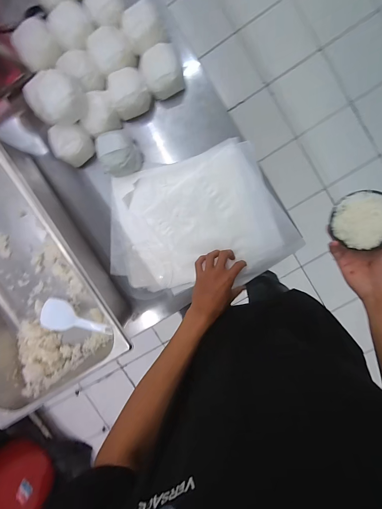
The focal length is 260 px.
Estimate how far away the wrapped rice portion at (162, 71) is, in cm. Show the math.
Edge pixels: (152, 46), (173, 96)
Physical size ≈ 10.7 cm
Apparent size = √((173 - 152)² + (96 - 46)²) = 54 px
Distance from the camera = focal length × physical size / apparent size = 260 × 10.7 / 54 = 51.5 cm
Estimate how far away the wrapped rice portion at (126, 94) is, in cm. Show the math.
Edge pixels: (116, 70), (140, 115)
Physical size ≈ 10.3 cm
Apparent size = √((140 - 116)² + (115 - 70)²) = 51 px
Distance from the camera = focal length × physical size / apparent size = 260 × 10.3 / 51 = 52.5 cm
